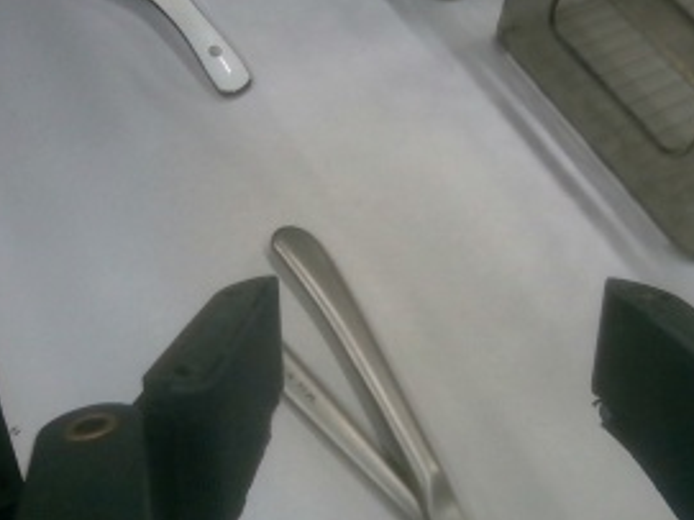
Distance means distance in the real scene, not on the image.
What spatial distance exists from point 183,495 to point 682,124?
0.203m

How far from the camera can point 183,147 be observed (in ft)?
0.798

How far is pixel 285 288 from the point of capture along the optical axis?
213 millimetres

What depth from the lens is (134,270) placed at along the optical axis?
0.708 feet

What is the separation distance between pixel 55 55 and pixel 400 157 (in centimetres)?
16.6

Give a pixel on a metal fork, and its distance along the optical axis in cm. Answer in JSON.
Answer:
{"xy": [359, 341], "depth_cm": 20.1}

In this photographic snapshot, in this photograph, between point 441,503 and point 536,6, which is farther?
point 536,6

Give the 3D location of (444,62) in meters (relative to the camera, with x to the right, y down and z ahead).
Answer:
(0.048, -0.095, 0.269)

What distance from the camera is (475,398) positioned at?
0.193 metres

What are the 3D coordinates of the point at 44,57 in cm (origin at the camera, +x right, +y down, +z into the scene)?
(-13.7, -9.2, 26.5)

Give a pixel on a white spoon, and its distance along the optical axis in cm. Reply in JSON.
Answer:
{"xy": [185, 19], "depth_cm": 26.8}

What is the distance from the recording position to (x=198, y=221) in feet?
0.742

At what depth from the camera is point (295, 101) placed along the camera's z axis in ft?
0.840

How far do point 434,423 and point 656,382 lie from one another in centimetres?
11.4

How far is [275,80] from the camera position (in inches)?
10.31

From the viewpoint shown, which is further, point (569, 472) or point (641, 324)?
point (569, 472)

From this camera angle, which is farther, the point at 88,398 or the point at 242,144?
the point at 242,144

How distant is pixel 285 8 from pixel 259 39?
0.025m

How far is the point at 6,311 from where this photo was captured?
208mm
